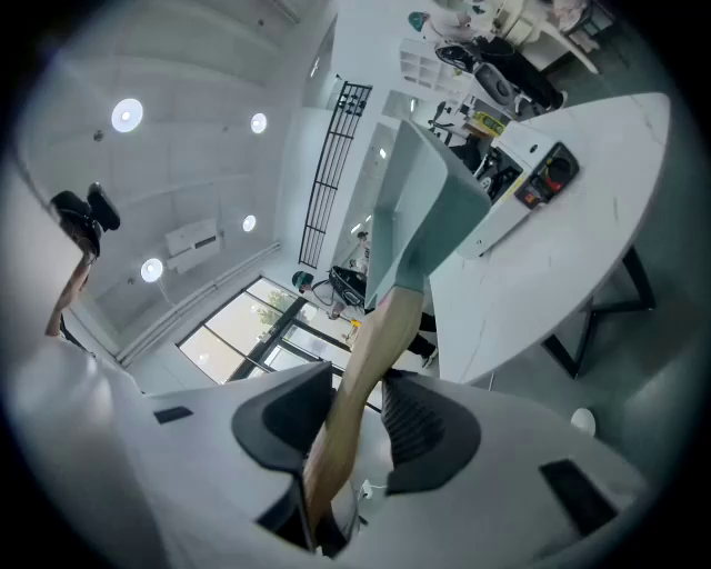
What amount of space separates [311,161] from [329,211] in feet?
5.46

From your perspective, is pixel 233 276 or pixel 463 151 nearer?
pixel 463 151

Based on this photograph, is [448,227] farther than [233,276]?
No

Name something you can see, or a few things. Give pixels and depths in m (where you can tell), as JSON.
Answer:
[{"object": "table", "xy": [554, 257]}, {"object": "pan", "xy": [417, 222]}, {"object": "handle", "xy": [373, 345], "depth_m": 0.085}]

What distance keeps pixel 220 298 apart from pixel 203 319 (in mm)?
815

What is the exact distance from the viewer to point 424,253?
3.18 inches

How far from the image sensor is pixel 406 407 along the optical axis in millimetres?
69

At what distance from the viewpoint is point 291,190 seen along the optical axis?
5036 millimetres

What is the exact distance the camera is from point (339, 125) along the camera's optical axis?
12.066ft

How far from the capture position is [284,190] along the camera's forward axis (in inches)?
199.97

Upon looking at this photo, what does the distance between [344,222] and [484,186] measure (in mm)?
5335

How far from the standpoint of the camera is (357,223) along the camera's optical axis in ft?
18.09

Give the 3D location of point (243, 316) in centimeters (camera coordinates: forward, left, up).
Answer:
(446.2, 339.3, -105.2)

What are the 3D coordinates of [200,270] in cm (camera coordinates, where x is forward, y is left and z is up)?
(356.6, 420.6, 29.0)

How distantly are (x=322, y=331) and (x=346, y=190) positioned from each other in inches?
169.69

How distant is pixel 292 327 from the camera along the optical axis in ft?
15.47

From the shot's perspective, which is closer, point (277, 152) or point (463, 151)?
point (463, 151)

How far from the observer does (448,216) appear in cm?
6.4
